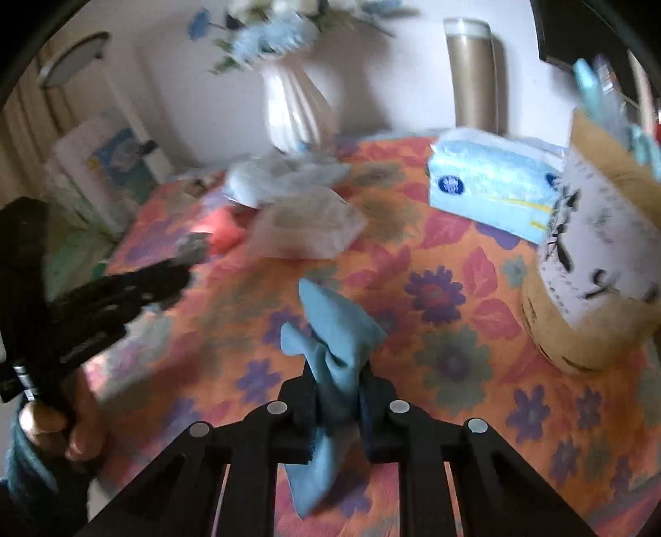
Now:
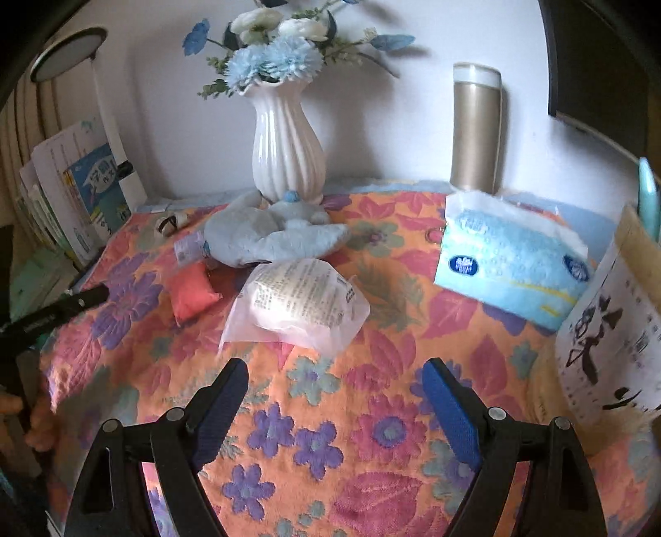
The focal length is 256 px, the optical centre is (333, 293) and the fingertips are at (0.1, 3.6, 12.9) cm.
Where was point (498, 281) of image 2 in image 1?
[484, 198]
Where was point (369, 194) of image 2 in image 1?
[376, 141]
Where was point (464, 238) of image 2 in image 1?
[447, 160]
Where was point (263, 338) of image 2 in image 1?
[279, 255]
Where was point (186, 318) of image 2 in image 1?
[216, 253]
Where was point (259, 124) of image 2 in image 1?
[269, 91]
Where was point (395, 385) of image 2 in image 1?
[391, 285]
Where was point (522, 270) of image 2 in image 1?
[504, 186]
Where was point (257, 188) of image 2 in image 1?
[275, 145]
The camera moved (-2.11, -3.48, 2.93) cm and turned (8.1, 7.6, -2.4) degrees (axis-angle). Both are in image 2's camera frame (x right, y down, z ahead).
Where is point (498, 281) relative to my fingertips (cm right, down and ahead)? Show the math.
Match in image 1: (484, 198)
Lens distortion: significant, but it mostly cancels in the depth
Corrected for the turn = (484, 198) rotated by (-8.1, -7.6, 2.4) degrees = (439, 247)
Shift in x = 439 − 498 = -59 px
Pixels from centre = 439 − 333 = 106 px
Depth = (focal length × move right − pixels from centre × move ahead) / shift = (256 × (-2.11) − 106 × 2.93) / (-59) = (-540.16 − 310.58) / (-59) = -850.74 / (-59) = 14.4 cm
Right of the camera ≈ 11.0 cm
Down from the camera ≈ -0.8 cm
From the fingertips = (right, down, depth) − fingertips = (11.0, -0.8, 14.4) − (0.1, 3.6, 12.9) = (10.9, -4.4, 1.5) cm
Between the fingers? no
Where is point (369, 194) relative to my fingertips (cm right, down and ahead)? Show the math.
Match in image 1: (376, 141)
Lens distortion: too large to triangulate
Depth ≈ 31.4 cm
Right of the camera ≈ 4.7 cm
Down from the camera ≈ -12.9 cm
From the fingertips = (right, down, depth) − fingertips = (4.7, -12.9, 31.4) − (0.1, 3.6, 12.9) = (4.6, -16.5, 18.5) cm
Between the fingers? no
